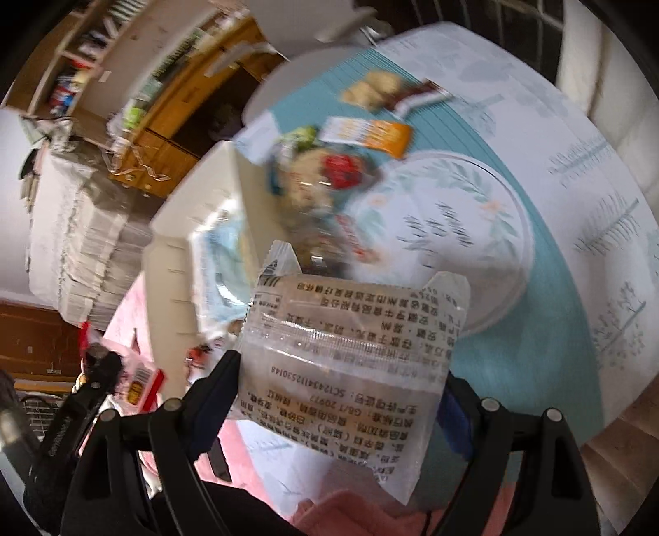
As for the point at column 148, row 388 and the point at column 501, row 343, the farther away is the point at column 501, row 343.
As for the point at column 287, row 183 and the point at column 510, row 192, the farther away is the point at column 287, row 183.
Judging by eye, the point at column 260, row 205 is 28 cm from the camera.
Of the point at column 145, row 117 and the point at column 279, row 372, nearest the camera position is the point at column 279, row 372.
The distance from the point at column 510, row 192 to the point at column 279, row 372 is 27 cm.
Measured in 3D, the distance from the point at column 148, row 388 to the point at column 145, row 117 is 124 cm.
